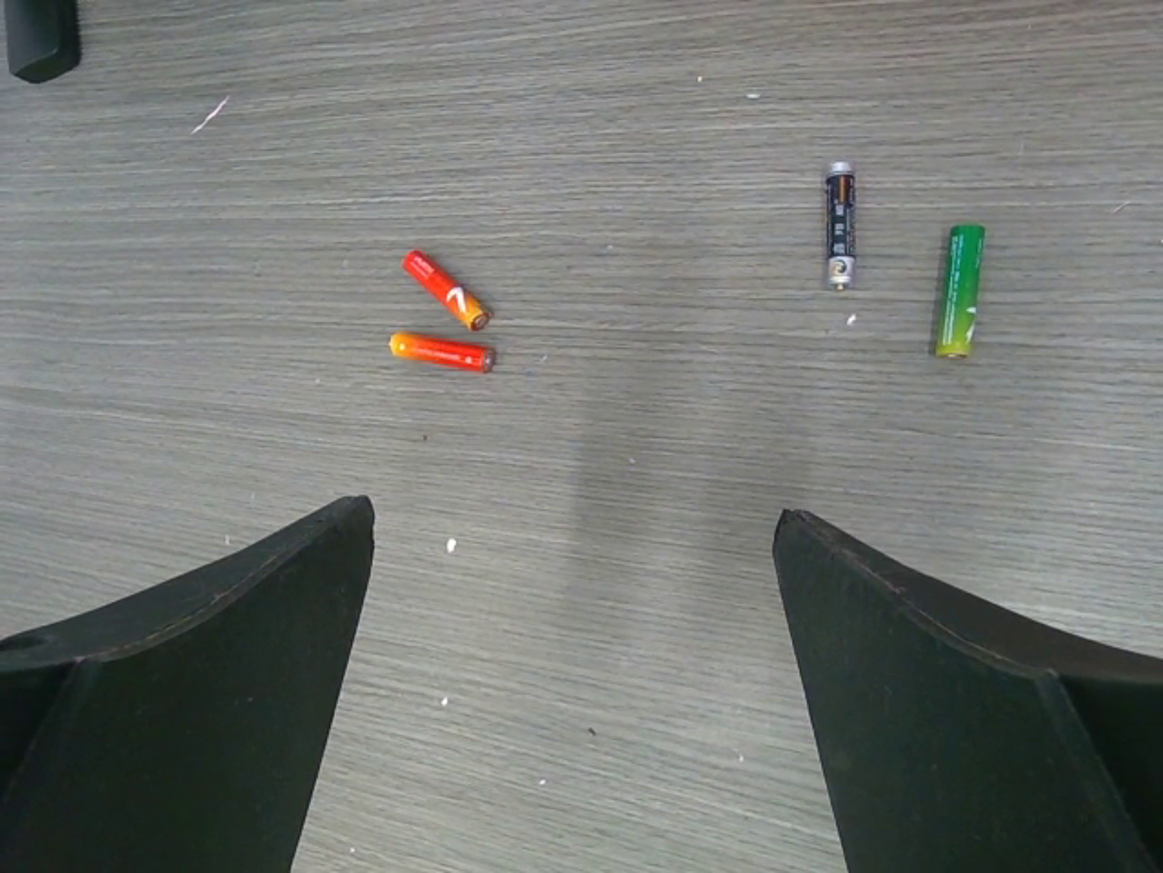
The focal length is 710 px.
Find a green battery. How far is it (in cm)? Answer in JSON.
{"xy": [967, 237], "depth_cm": 22.6}
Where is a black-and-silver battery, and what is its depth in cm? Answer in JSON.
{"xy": [842, 180], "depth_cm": 23.9}
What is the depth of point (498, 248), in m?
0.286
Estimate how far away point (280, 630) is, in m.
0.106
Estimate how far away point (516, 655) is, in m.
0.273
